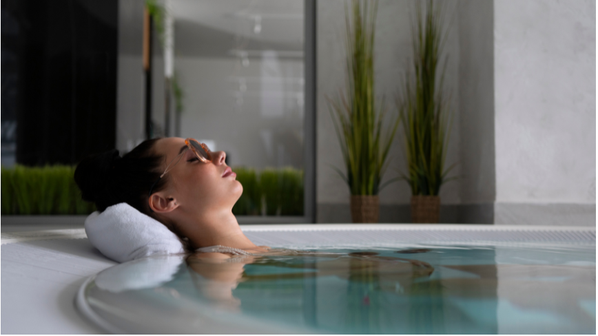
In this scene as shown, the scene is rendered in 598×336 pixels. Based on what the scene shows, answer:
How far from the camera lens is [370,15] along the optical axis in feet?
12.6

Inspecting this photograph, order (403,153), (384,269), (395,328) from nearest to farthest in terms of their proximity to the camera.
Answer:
(395,328) → (384,269) → (403,153)

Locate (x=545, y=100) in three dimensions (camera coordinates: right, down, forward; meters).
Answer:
(1.60, -0.44, 3.16)

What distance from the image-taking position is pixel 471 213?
3539mm

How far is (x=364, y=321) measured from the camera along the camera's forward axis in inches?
22.0

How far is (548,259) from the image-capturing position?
1.35 meters

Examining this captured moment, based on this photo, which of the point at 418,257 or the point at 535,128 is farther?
the point at 535,128

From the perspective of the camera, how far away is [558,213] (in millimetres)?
3125

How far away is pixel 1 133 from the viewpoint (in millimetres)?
3510

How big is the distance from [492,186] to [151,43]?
310cm

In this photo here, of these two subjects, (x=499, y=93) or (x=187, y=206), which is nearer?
(x=187, y=206)

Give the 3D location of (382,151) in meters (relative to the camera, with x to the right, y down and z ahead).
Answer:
(0.64, -0.13, 3.77)

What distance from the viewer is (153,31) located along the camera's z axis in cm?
429

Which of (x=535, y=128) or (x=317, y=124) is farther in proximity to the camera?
(x=317, y=124)

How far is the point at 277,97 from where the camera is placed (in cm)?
402

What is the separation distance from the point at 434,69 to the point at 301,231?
1914 mm

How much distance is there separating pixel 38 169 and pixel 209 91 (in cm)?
142

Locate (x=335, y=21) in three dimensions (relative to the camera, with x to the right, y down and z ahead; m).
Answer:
(0.29, -1.17, 3.90)

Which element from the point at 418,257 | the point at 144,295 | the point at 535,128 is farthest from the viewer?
the point at 535,128

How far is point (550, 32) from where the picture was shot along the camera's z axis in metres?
3.17

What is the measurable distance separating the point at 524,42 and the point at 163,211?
9.12ft

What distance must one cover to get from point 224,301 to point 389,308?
0.69ft

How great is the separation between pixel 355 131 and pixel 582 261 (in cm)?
218
